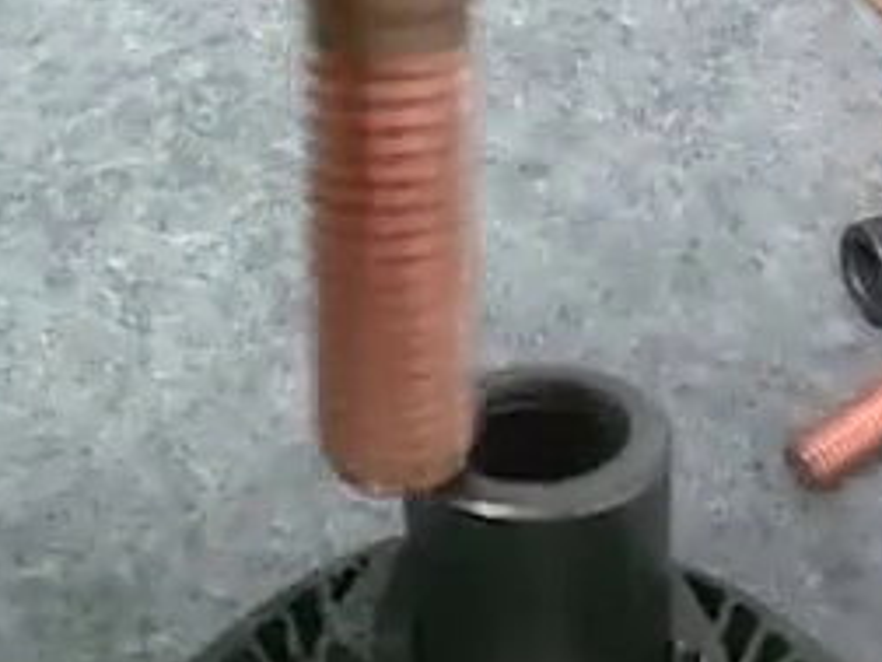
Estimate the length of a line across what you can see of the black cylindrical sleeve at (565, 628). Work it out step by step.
Actual size: about 1.9 cm
Opposite edges: (410, 624), (669, 632)
Size in the image = sqrt((669 - 410)^2 + (632 - 624)^2) = 259 px
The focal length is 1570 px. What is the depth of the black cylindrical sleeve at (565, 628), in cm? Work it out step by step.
Depth = focal length * actual size / size in the image = 1570 * 1.9 / 259 = 11.5 cm
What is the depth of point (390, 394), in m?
0.102
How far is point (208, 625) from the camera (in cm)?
23.7
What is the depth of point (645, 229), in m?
0.285
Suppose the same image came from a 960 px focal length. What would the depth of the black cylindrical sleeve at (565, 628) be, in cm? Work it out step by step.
Depth = focal length * actual size / size in the image = 960 * 1.9 / 259 = 7.0 cm
